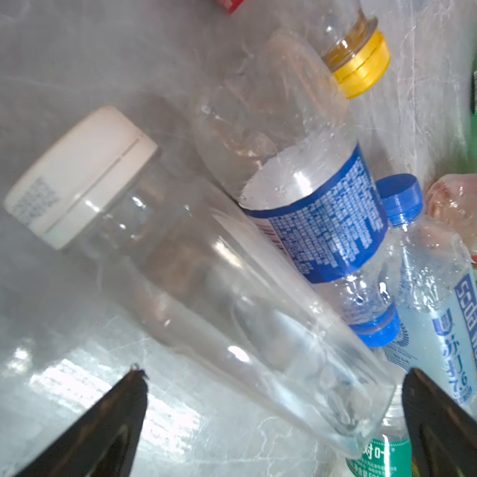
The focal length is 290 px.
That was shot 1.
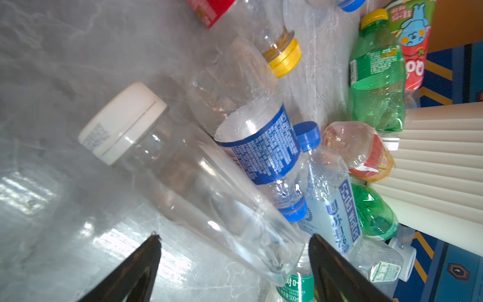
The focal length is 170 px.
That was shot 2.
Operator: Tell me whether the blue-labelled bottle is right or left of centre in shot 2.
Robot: Right
